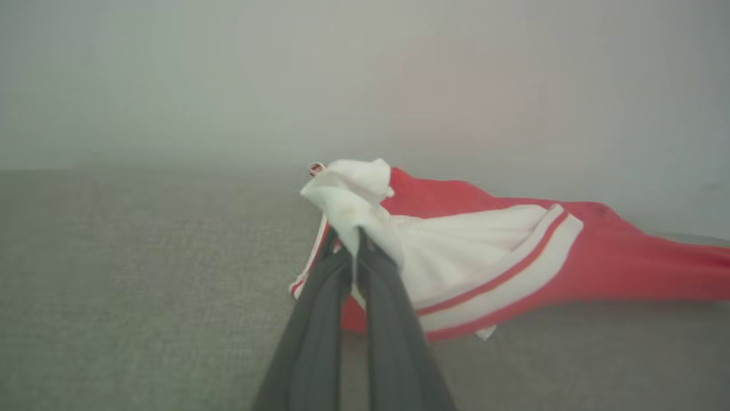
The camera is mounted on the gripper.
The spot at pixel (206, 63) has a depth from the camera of 32 centimeters.
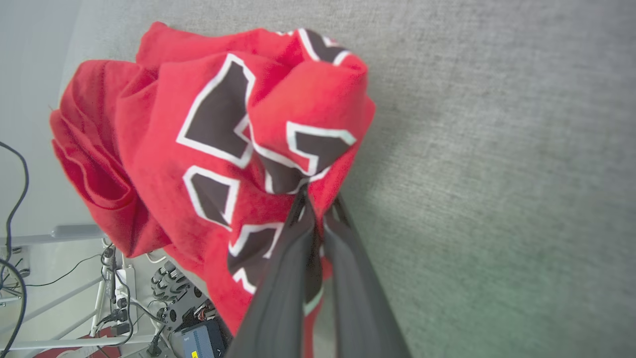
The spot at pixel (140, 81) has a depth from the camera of 14 centimeters.
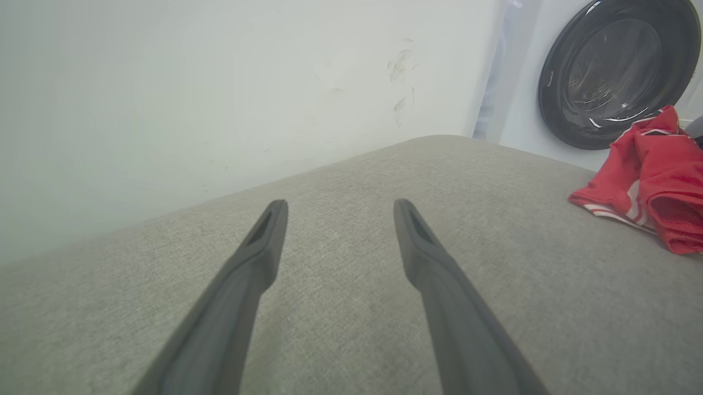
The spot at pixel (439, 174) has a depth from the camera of 33 centimeters.
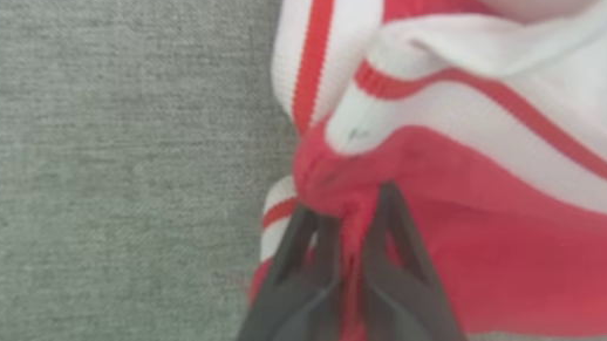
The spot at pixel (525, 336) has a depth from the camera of 15 centimeters.
